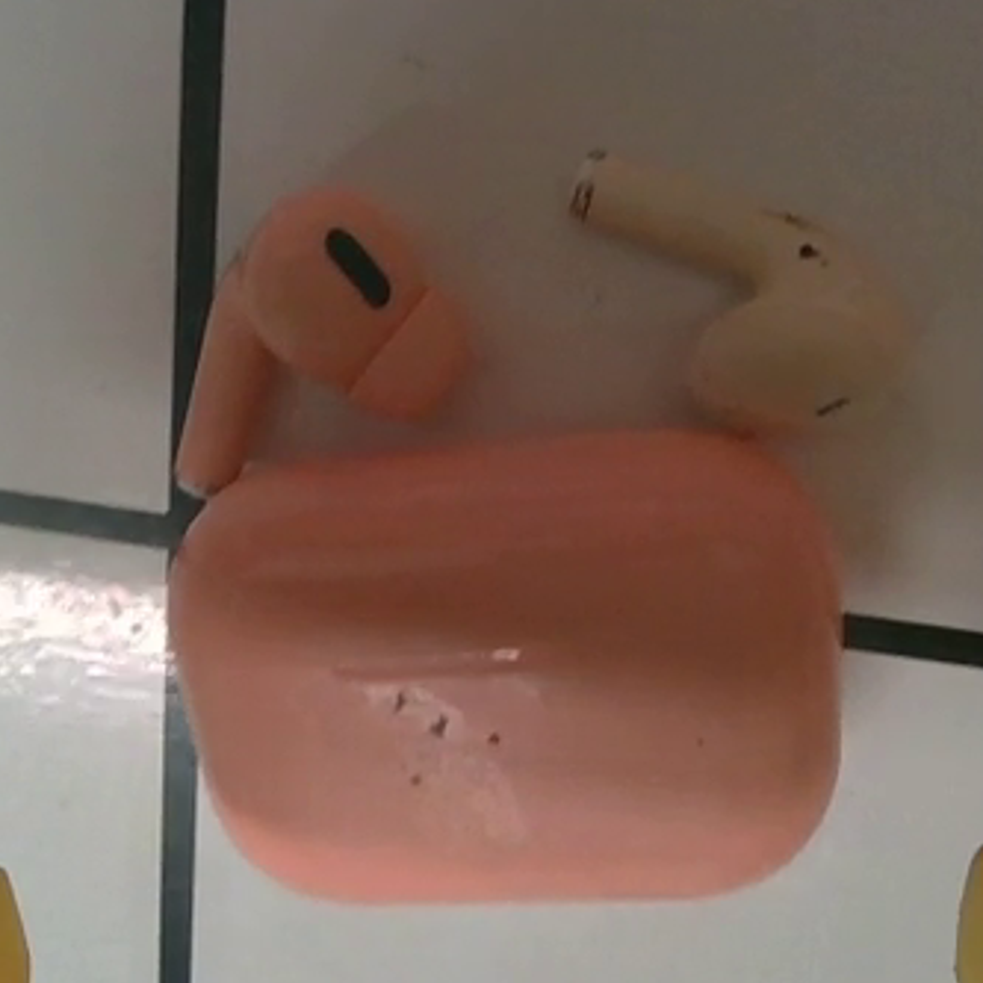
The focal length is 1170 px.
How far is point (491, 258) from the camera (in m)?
0.106
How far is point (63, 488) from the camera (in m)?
0.119
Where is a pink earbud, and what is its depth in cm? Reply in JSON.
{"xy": [332, 329], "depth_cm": 9.8}
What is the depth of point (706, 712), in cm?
9.8
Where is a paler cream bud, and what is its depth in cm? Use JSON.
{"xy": [757, 305], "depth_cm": 9.7}
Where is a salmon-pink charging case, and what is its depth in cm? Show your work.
Location: (509, 668)
Edges: (182, 675), (837, 661)
Apparent size = sqrt((837 - 182)**2 + (675 - 661)**2) = 655 px
Real size ~ 5.8 cm
Distance = focal length * real size / apparent size = 1170 * 5.8 / 655 = 10.4 cm
